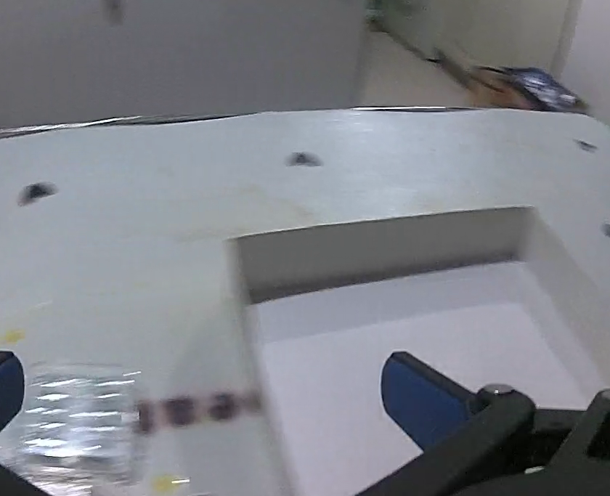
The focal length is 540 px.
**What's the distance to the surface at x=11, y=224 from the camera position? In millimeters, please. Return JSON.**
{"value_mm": 398}

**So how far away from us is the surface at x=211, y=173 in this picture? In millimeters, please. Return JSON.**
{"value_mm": 488}

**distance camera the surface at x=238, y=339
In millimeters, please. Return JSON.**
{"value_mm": 354}

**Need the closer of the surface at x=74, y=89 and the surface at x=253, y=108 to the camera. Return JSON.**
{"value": "surface at x=74, y=89"}

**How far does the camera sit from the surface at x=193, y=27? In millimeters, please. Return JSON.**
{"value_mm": 1056}

